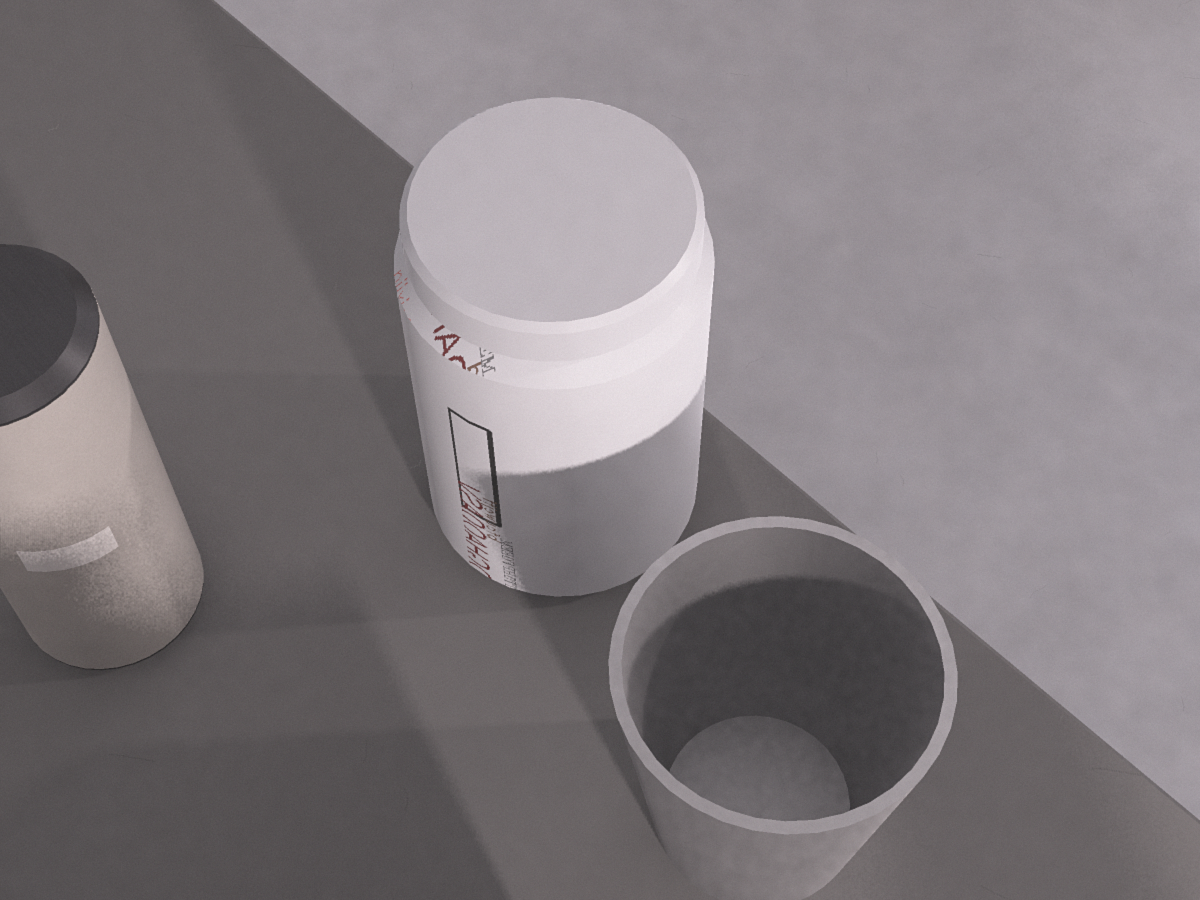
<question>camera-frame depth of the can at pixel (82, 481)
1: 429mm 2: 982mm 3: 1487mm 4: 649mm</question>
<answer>1</answer>
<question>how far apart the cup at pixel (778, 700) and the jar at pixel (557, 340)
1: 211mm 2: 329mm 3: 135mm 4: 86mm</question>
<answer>3</answer>
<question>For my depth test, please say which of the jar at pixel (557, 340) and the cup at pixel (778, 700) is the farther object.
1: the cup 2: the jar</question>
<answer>1</answer>
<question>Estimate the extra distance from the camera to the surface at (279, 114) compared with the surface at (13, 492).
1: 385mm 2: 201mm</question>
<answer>2</answer>
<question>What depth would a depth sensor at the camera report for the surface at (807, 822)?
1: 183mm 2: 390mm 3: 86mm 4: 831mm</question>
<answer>2</answer>
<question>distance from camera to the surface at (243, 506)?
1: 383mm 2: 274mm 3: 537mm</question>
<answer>3</answer>
